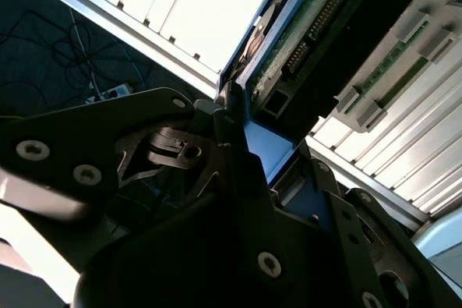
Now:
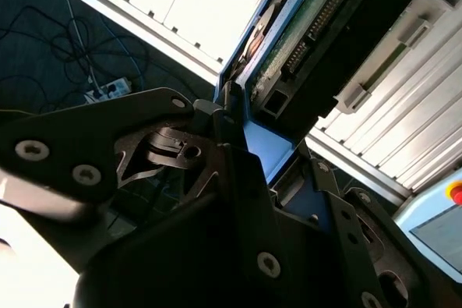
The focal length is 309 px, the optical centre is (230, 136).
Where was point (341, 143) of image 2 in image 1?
[352, 163]
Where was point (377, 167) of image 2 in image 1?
[391, 189]
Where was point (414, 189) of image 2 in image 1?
[432, 213]
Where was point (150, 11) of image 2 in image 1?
[146, 19]
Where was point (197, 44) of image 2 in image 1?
[196, 56]
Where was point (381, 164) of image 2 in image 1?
[396, 186]
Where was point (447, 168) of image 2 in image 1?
out of view
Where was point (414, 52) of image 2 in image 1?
[436, 67]
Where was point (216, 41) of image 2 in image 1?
[216, 53]
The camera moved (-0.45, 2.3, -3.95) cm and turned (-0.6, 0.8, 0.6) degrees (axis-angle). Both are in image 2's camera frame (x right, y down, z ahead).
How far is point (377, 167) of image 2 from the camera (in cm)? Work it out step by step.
In image 1: (391, 189)
Lens distortion: small
Without the rotation = (391, 189) rotated by (0.6, -0.8, -0.6) degrees = (386, 184)
Disparity in y = 184 − 167 = 17 px
Pixels from centre = 184 − 136 = 48 px
Depth = (focal length × move down − pixels from centre × move ahead) ÷ disparity = (309 × 2.3 − 48 × (-3.95)) ÷ 17 = (710.7 − (-189.6)) ÷ 17 = 900.3 ÷ 17 = 53.0 cm
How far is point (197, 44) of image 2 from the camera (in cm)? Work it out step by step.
In image 1: (196, 56)
Lens distortion: small
Without the rotation = (196, 56) rotated by (0.6, -0.8, -0.6) degrees = (191, 53)
Disparity in y = 53 − 44 = 9 px, too small to triangulate
Depth by eye ≈ 46.5 cm
